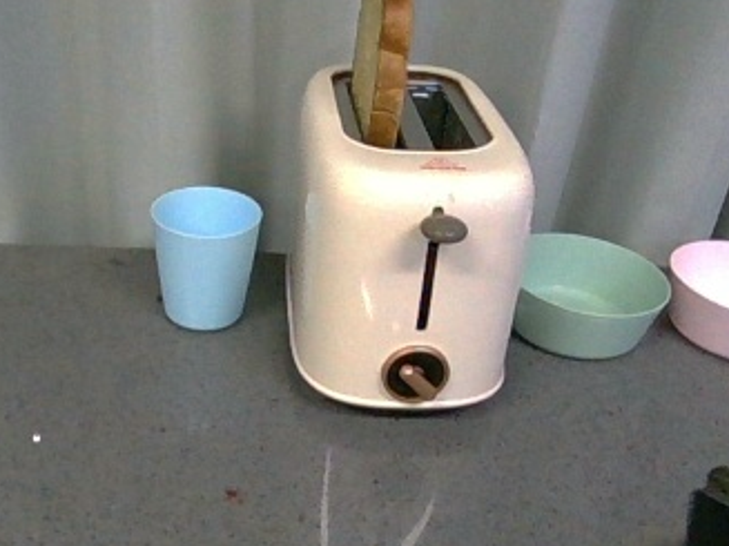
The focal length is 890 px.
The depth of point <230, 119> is 0.715 m.
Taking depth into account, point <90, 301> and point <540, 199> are 0.367 m apart.
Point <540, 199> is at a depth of 0.746 m.
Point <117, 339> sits 0.606 m from the camera.
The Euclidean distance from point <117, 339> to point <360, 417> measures 0.181 m.
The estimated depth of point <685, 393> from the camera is 0.625 m.
